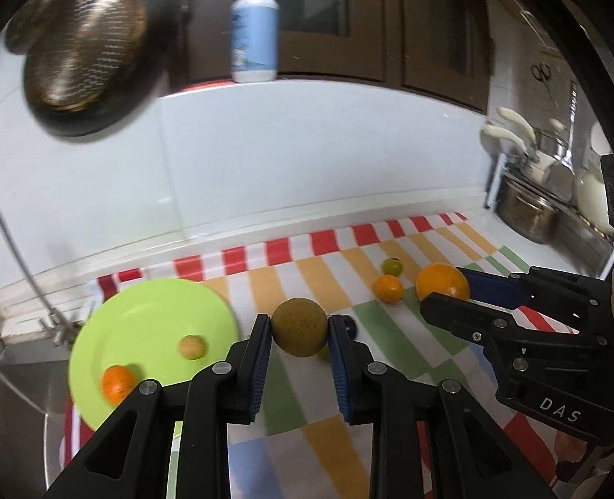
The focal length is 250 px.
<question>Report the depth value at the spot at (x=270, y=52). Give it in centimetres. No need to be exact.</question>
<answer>25</answer>
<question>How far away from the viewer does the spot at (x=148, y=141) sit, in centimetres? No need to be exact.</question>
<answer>24</answer>
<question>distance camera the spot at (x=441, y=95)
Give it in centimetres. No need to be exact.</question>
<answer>42</answer>
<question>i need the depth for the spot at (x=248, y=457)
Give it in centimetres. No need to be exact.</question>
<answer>15</answer>
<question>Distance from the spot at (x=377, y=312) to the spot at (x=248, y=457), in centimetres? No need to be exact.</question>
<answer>21</answer>
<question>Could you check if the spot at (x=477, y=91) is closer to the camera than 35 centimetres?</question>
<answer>no</answer>
